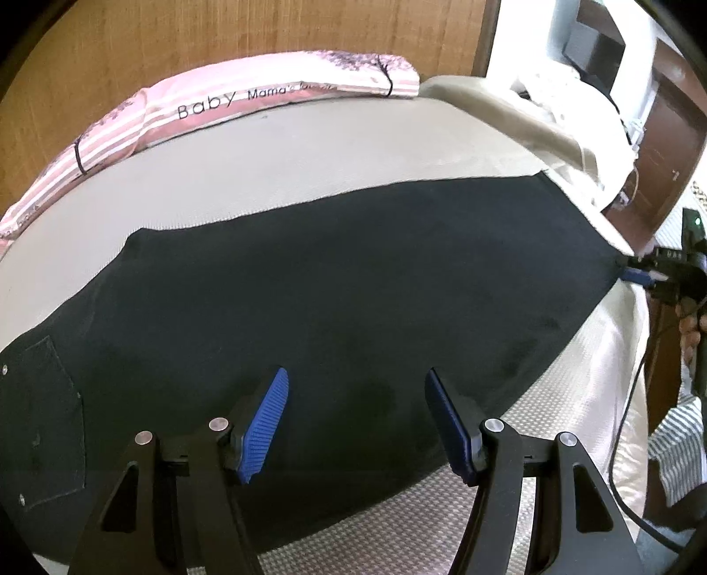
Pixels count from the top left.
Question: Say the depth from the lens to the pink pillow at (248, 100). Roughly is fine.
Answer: The pink pillow at (248, 100) sits 32 centimetres from the camera.

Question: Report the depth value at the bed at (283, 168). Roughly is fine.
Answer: The estimated depth of the bed at (283, 168) from the camera is 26 centimetres.

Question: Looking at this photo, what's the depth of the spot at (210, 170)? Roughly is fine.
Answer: The camera is separated from the spot at (210, 170) by 25 centimetres.

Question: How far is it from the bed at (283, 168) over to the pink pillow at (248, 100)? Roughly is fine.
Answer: As the crow flies, the bed at (283, 168) to the pink pillow at (248, 100) is 21 centimetres.

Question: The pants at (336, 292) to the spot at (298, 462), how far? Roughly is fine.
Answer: The Euclidean distance from the pants at (336, 292) to the spot at (298, 462) measures 10 centimetres.

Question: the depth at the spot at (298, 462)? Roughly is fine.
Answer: The spot at (298, 462) lies at roughly 11 centimetres from the camera.

